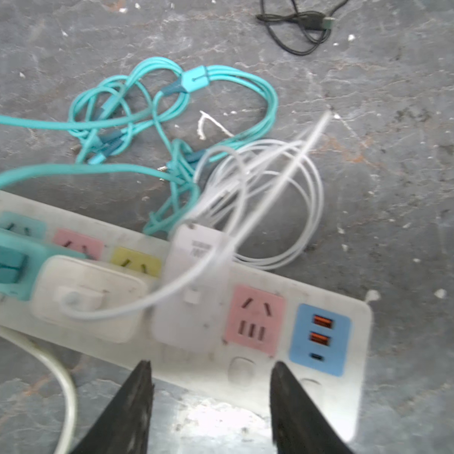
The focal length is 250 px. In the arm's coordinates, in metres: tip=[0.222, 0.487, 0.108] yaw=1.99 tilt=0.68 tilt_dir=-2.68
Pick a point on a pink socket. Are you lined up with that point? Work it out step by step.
Pink socket: at (254, 317)
Going straight down, the gripper lands at: (214, 336)
Offset right in the picture ≈ 0.024 m
Offset up in the picture ≈ 0.010 m
Picture right, in the arm's axes = (cos(yaw), sin(yaw)) = (cos(1.99), sin(1.99)) = (-0.407, 0.913)
Picture up, in the arm's axes = (-sin(yaw), cos(yaw)) = (-0.913, -0.407)
Move = offset right × picture right + offset up × picture up = 0.024 × (-0.407, 0.913) + 0.010 × (-0.913, -0.407) = (-0.019, 0.018) m
New position = tip + move = (0.222, 0.487) + (-0.019, 0.018) = (0.203, 0.505) m
Length of the move = √((-0.019)² + 0.018²) = 0.026 m
Lined up (within 0.02 m)? 0.026 ≥ 0.02, so no
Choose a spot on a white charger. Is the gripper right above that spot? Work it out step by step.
White charger: at (89, 298)
Going straight down, the gripper lands at: (214, 336)
Offset right in the picture ≈ -0.051 m
Offset up in the picture ≈ 0.024 m
Picture right, in the arm's axes = (cos(yaw), sin(yaw)) = (cos(1.99), sin(1.99)) = (-0.407, 0.913)
Picture up, in the arm's axes = (-sin(yaw), cos(yaw)) = (-0.913, -0.407)
Move = offset right × picture right + offset up × picture up = -0.051 × (-0.407, 0.913) + 0.024 × (-0.913, -0.407) = (-0.001, -0.056) m
New position = tip + move = (0.222, 0.487) + (-0.001, -0.056) = (0.221, 0.431) m
Length of the move = √((-0.001)² + (-0.056)²) = 0.056 m
Lined up (within 0.02 m)? 0.056 ≥ 0.02, so no
